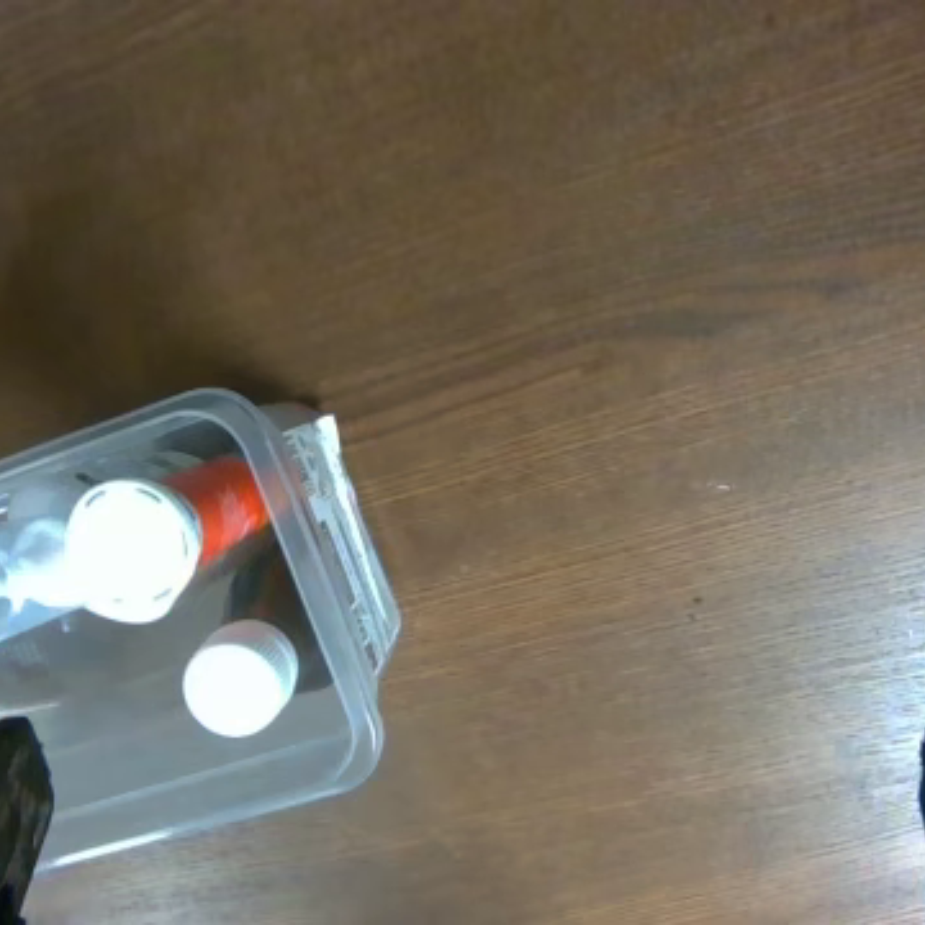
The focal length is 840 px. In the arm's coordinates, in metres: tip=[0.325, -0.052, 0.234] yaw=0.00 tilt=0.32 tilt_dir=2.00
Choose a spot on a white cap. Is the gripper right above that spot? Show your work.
White cap: at (240, 679)
Going straight down, the gripper lands at: (538, 460)
Gap right in the picture ≈ -0.080 m
Gap up in the picture ≈ -0.051 m
Picture right, in the arm's axes = (cos(yaw), sin(yaw)) = (cos(0.00), sin(0.00)) = (1.000, 0.000)
Picture up, in the arm's axes = (-sin(yaw), cos(yaw)) = (0.000, 1.000)
Move = gap right × picture right + gap up × picture up = -0.080 × (1.000, 0.000) + (-0.051) × (0.000, 1.000) = (-0.080, -0.051) m
New position = tip + move = (0.325, -0.052) + (-0.080, -0.051) = (0.245, -0.103) m
Length of the move = √((-0.080)² + (-0.051)²) = 0.095 m
Lined up (within 0.02 m)? 0.095 ≥ 0.02, so no
